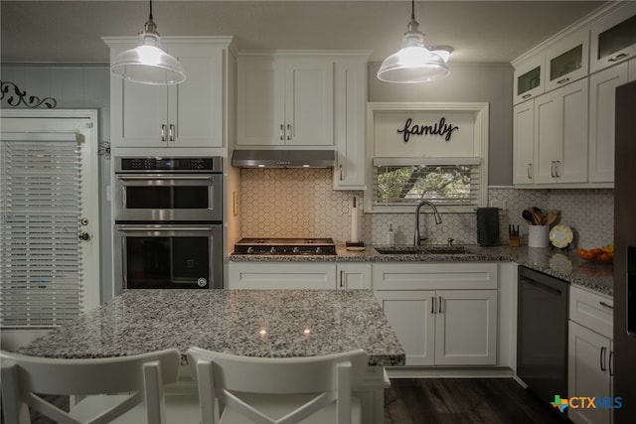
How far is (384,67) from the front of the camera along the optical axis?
1754mm

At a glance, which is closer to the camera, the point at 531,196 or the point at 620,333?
the point at 620,333

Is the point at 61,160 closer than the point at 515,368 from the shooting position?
No

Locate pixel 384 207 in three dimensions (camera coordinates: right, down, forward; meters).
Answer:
(0.58, -0.04, 3.54)

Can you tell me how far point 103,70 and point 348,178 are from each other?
235 centimetres

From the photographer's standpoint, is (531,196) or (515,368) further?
(531,196)

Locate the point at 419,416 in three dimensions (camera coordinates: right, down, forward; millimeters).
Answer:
(623, 1252, 2449)

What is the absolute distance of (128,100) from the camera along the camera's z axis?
295 cm

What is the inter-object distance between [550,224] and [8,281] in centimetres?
467

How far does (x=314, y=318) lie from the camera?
147cm

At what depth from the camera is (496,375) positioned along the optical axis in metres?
3.00

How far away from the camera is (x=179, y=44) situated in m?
2.94

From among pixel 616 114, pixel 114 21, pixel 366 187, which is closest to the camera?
pixel 616 114

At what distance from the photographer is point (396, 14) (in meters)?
2.54

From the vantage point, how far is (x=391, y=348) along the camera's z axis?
118 centimetres

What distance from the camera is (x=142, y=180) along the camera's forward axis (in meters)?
2.89

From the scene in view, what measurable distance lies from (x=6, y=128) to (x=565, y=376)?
178 inches

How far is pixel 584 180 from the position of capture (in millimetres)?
2576

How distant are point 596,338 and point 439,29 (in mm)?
2112

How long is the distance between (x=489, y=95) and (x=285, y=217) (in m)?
2.08

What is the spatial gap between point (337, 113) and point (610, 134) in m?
1.80

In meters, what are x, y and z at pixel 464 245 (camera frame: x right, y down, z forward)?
(1.28, 0.30, 3.50)

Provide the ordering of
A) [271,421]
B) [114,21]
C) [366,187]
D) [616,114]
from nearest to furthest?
[271,421] < [616,114] < [114,21] < [366,187]
